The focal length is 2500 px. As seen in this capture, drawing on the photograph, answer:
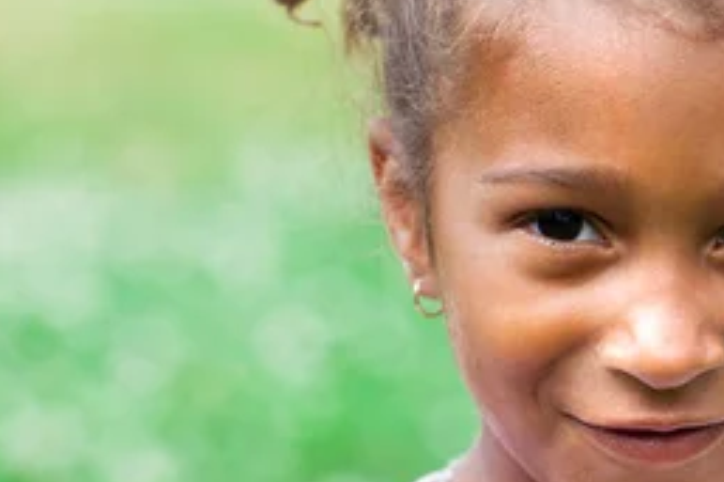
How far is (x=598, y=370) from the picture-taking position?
8.32 feet

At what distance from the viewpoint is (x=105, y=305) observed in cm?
636

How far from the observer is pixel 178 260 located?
22.0 ft

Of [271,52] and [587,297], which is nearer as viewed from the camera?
[587,297]

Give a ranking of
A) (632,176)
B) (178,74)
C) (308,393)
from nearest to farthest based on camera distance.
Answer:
(632,176)
(308,393)
(178,74)

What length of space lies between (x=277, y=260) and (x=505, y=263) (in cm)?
413

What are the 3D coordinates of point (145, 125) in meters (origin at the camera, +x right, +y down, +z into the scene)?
(-0.71, -0.38, 8.31)

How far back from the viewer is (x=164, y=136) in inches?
321

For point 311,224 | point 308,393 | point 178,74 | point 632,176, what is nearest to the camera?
point 632,176

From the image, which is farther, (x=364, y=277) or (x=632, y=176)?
(x=364, y=277)

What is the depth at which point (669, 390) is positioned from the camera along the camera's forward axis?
251cm

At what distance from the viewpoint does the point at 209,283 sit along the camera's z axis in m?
6.51

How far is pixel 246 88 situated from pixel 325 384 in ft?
9.87

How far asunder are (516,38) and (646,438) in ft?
1.42

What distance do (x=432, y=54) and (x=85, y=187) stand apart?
16.1 feet

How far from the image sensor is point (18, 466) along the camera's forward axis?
5.38 metres

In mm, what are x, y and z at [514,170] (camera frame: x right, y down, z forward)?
(156, -72, 2571)

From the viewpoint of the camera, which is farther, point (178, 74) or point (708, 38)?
point (178, 74)

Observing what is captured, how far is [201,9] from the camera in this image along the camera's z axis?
9570mm

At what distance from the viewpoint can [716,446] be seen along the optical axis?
8.45 ft

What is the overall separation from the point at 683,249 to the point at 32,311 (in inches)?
154

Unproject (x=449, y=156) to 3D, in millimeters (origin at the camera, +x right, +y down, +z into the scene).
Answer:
(94, -91, 2687)

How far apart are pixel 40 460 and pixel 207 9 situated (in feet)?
14.4
